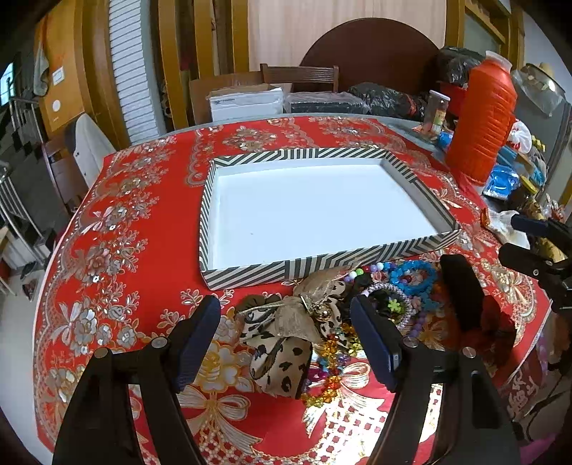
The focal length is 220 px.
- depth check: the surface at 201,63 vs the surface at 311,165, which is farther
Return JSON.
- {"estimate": "surface at 201,63"}
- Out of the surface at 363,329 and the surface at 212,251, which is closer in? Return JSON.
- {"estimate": "surface at 363,329"}
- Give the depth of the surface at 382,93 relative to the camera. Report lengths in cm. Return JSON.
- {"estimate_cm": 75.8}
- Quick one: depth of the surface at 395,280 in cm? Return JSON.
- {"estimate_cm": 20.9}
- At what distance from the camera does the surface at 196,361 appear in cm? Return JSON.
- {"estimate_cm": 7.4}
